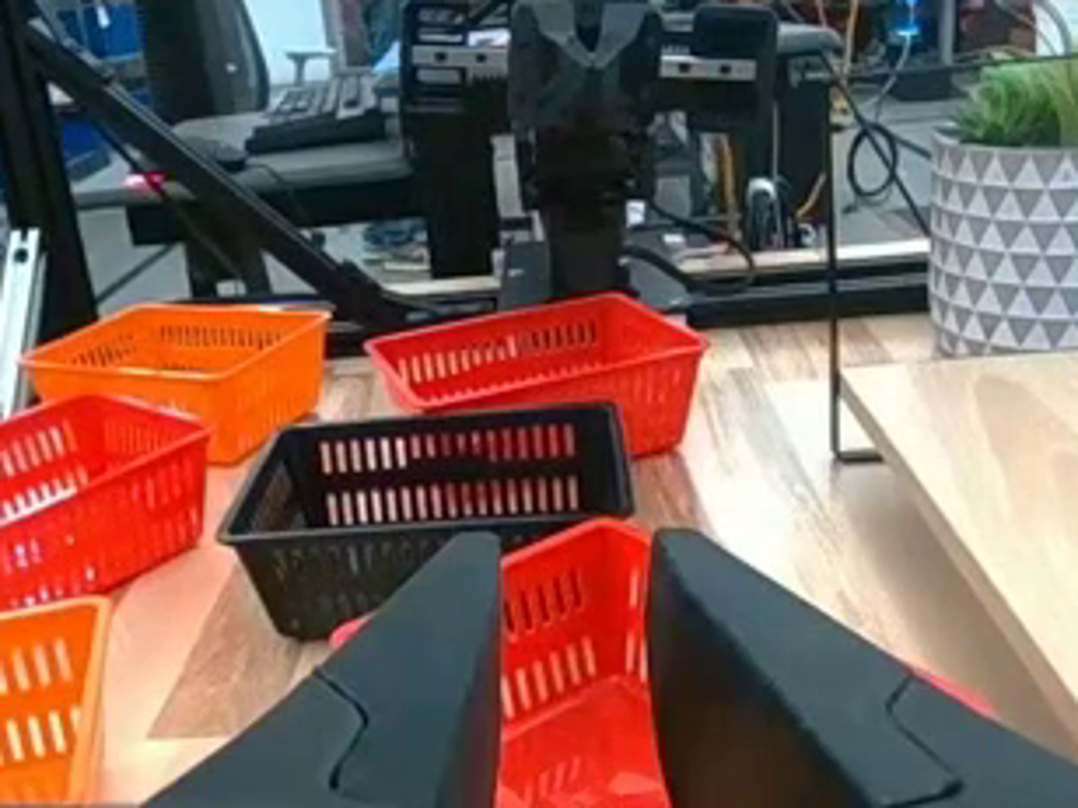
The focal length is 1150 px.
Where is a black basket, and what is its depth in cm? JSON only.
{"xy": [365, 487], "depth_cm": 54.8}
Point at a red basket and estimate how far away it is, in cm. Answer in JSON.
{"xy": [8, 526], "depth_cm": 48.7}
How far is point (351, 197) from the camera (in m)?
1.216
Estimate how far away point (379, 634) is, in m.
0.083
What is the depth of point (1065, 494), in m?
0.422
